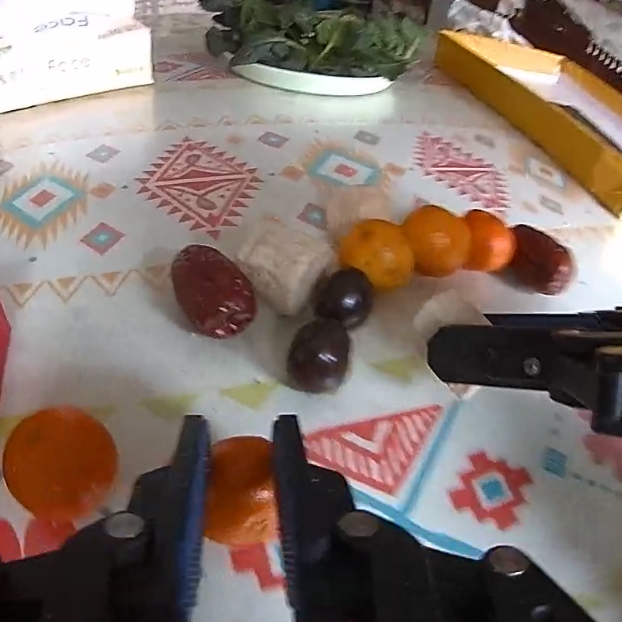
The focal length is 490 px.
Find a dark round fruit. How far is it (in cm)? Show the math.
Position in the image: (345, 299)
Endpoints: (322, 286), (372, 306)
Span in pixels = √((372 - 322)² + (306 - 286)²) = 54 px
Physical span ≈ 2.2 cm
Distance from the camera = focal length × physical span / span in pixels = 490 × 2.2 / 54 = 20.0 cm
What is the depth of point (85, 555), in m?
0.069
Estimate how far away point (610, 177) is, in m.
0.291
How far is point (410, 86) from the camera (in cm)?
42.4
